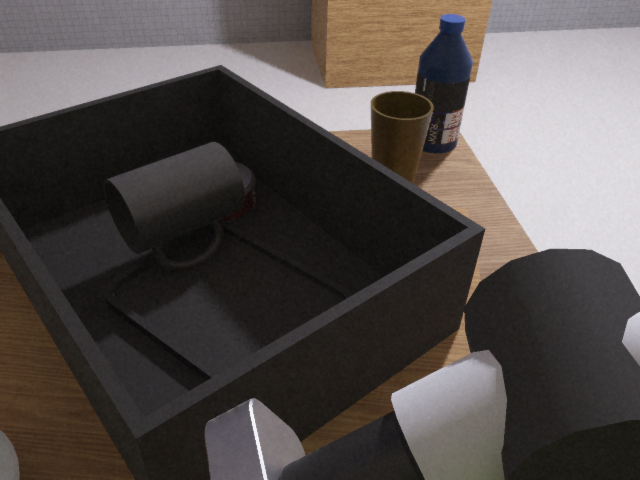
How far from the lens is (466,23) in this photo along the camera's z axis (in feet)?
8.094

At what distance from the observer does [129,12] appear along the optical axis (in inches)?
109.26

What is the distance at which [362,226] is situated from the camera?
581 millimetres

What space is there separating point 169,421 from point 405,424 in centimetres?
15.7

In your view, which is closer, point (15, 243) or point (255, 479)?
point (255, 479)

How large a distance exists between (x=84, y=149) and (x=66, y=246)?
10.8cm

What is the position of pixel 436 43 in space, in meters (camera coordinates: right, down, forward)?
(0.143, -0.242, 0.710)

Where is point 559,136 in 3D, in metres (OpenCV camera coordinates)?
(0.947, -0.409, 2.284)

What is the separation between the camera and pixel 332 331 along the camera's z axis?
391 millimetres

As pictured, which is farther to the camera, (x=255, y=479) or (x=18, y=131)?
(x=18, y=131)

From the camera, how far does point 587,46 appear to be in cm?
302.4

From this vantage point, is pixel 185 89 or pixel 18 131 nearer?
pixel 18 131

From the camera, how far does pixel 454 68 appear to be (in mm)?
706

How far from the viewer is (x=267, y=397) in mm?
381

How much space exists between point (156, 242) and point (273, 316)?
12.9 cm

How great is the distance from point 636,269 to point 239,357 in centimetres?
155.0

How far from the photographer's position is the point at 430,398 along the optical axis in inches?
9.04

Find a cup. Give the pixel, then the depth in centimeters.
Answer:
(399, 134), 63.6 centimeters
